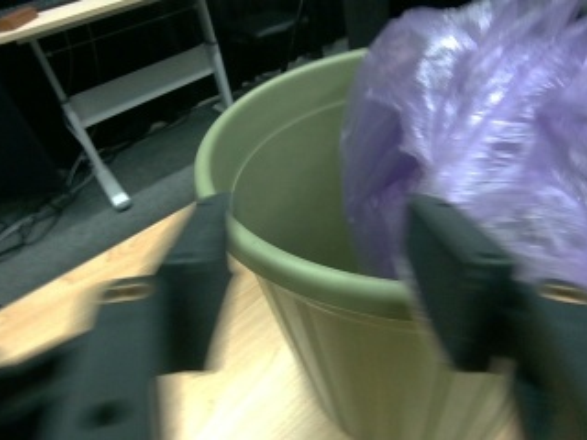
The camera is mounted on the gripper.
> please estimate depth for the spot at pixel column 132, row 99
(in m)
about 1.86 m
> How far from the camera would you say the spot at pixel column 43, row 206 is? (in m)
about 1.77 m
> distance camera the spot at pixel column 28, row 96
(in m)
about 1.58 m
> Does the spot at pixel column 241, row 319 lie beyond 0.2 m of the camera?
yep
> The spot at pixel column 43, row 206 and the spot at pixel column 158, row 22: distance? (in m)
about 1.00 m
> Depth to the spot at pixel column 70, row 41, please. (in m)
about 1.67 m
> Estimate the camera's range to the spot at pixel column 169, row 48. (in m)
about 1.96 m
